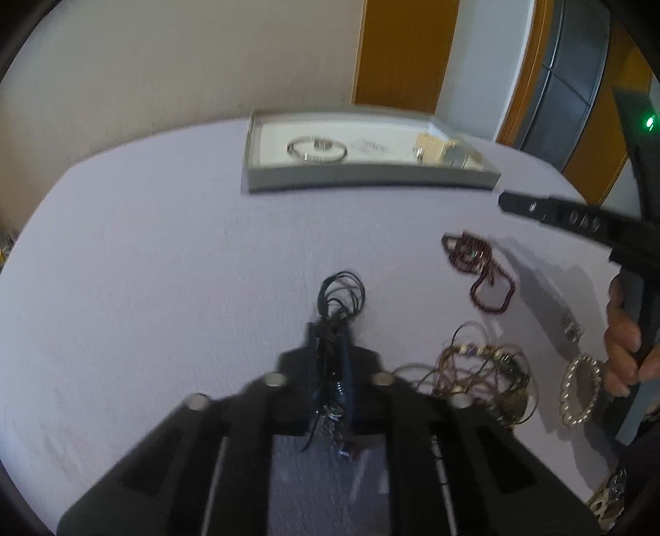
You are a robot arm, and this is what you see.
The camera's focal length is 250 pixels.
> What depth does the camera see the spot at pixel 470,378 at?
About 126 mm.
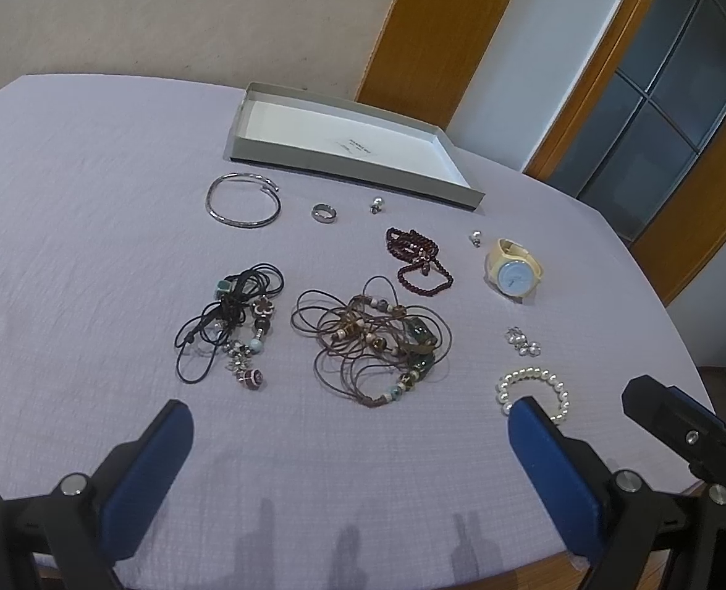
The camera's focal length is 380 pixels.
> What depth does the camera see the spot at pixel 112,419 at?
About 161 mm.
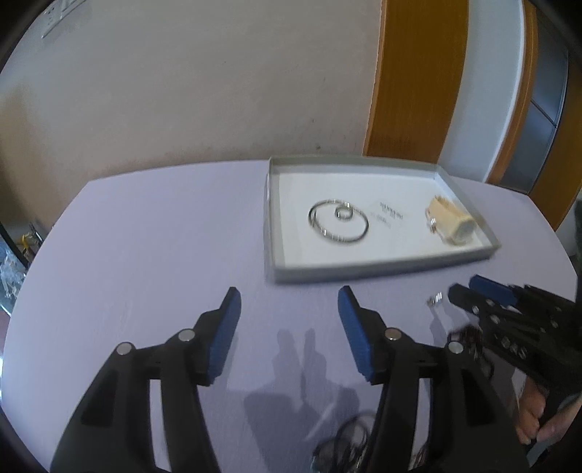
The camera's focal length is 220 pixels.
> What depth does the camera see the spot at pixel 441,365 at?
About 58 mm.
